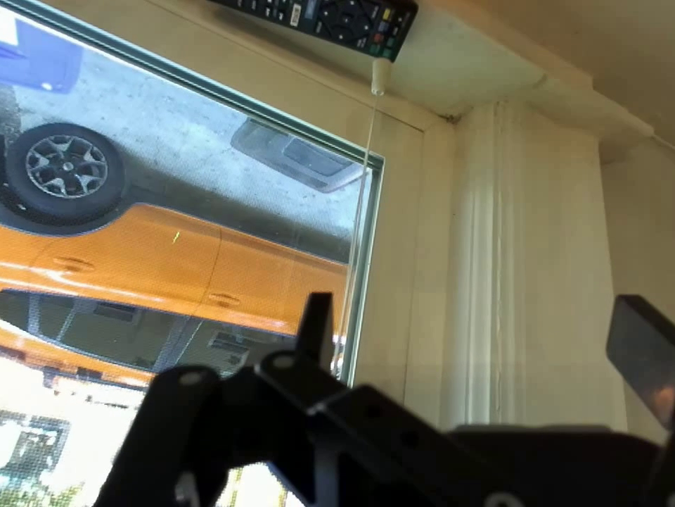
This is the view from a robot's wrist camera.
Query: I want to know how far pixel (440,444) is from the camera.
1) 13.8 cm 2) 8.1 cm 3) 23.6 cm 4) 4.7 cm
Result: 2
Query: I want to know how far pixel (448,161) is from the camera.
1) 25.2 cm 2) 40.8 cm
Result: 2
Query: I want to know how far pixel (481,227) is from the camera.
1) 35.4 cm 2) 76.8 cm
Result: 1
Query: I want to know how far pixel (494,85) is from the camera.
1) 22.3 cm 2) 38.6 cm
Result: 2
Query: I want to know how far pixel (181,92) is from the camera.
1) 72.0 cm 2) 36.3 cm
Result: 2
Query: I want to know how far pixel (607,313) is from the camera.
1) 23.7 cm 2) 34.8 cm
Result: 2
